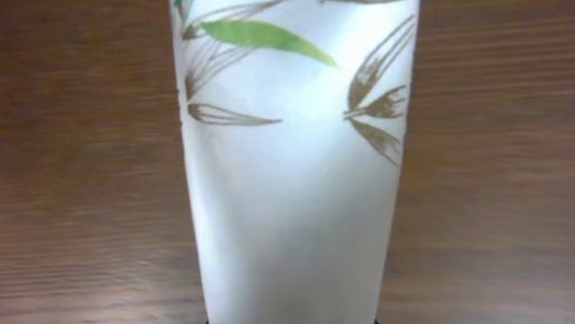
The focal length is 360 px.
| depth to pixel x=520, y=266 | 0.101 meters |
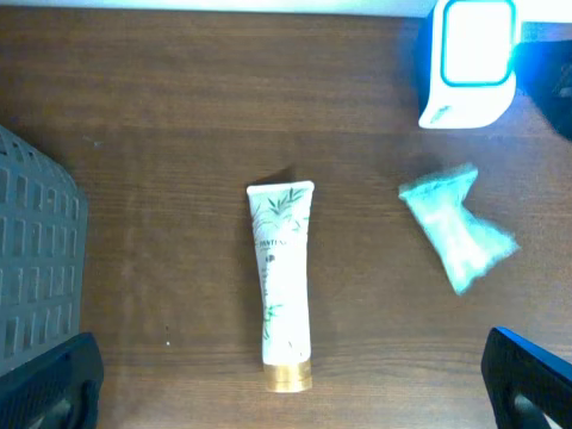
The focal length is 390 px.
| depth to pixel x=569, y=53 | 0.269 meters |
